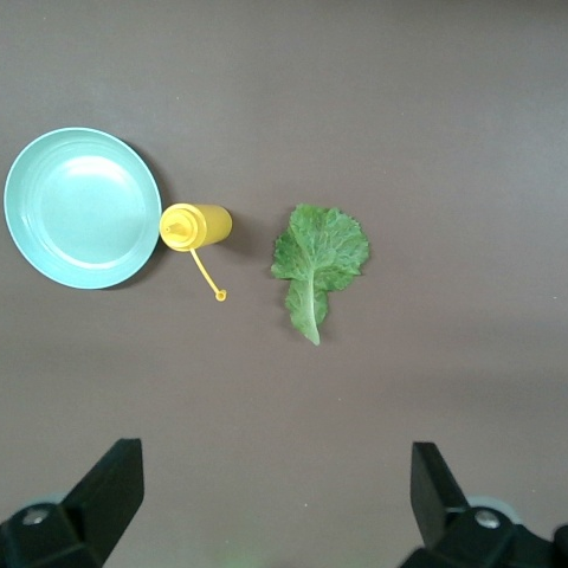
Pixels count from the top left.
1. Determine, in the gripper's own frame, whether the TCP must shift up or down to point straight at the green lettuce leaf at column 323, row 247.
up
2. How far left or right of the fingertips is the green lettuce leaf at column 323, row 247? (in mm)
right by 29 millimeters
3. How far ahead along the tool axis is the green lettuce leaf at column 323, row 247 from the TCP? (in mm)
422 millimeters
